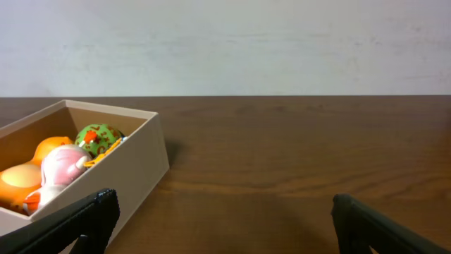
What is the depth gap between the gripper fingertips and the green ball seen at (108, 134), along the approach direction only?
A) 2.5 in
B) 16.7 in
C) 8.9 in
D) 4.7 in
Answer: C) 8.9 in
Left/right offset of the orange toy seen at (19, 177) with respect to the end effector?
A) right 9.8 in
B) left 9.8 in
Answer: B) left 9.8 in
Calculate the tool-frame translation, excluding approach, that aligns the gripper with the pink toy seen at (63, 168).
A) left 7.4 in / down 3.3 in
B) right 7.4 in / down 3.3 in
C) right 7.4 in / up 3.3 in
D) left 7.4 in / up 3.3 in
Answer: A) left 7.4 in / down 3.3 in
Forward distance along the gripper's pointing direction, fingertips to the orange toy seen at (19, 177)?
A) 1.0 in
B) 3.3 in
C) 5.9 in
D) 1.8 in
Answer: C) 5.9 in
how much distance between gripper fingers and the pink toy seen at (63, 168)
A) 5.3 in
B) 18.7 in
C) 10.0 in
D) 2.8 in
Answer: C) 10.0 in
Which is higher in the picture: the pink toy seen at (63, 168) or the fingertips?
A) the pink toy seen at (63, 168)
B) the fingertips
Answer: A) the pink toy seen at (63, 168)
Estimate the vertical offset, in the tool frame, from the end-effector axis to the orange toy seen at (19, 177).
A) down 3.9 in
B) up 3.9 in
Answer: A) down 3.9 in
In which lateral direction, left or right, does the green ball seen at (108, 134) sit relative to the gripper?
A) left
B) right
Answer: A) left
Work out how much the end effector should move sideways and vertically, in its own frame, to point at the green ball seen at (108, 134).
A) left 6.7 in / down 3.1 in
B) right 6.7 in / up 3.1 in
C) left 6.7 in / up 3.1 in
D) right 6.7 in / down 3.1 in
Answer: A) left 6.7 in / down 3.1 in
